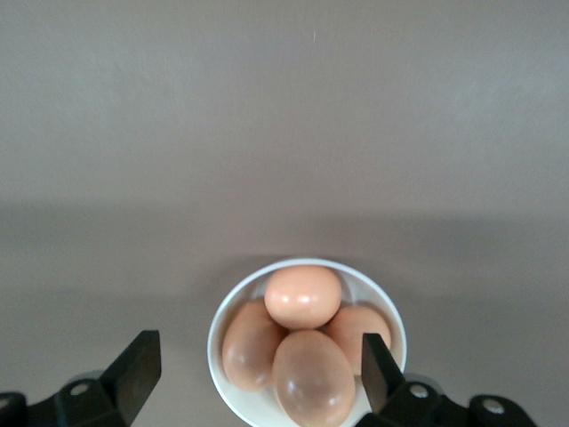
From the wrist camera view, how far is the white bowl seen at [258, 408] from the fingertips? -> roughly 88 mm
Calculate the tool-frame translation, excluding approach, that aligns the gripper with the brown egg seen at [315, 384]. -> 26 mm to the right, 28 mm down
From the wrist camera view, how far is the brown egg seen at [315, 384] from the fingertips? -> roughly 39 mm
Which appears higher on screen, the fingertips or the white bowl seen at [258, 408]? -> the fingertips
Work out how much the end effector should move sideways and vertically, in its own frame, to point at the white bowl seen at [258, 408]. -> 7 mm to the left, 72 mm down
